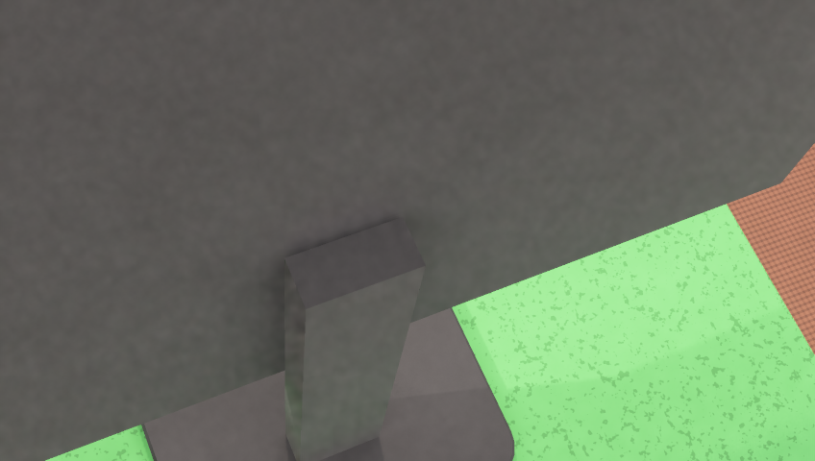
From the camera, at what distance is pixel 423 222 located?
19.78 inches

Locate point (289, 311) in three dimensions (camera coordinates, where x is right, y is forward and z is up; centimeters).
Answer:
(-5.4, 50.7, -3.7)

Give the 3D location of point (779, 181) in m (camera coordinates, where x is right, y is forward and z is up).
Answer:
(0.230, 0.684, 0.031)

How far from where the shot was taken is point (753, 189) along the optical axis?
26.60 inches

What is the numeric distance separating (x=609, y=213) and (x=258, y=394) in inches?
10.44

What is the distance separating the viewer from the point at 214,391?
587mm

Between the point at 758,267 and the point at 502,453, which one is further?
the point at 758,267

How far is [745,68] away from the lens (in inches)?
19.78

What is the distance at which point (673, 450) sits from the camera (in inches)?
29.16

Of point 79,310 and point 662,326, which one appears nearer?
point 79,310

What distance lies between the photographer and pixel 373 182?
17.51 inches

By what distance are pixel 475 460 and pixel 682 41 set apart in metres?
0.354

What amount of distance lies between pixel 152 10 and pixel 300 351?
252 mm

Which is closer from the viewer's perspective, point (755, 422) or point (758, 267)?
point (755, 422)

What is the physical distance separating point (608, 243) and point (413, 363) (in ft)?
0.547

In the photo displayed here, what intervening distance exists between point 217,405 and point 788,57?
1.343ft

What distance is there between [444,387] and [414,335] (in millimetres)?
41

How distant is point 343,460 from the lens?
2.317 ft

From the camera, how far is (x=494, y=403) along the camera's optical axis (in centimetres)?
73.3

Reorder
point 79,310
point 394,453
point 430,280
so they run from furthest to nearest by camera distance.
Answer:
point 394,453
point 430,280
point 79,310

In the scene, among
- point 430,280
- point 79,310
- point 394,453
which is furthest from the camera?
point 394,453

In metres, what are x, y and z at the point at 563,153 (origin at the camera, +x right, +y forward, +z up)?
(0.071, 0.500, 0.035)

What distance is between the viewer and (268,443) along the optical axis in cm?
70.6
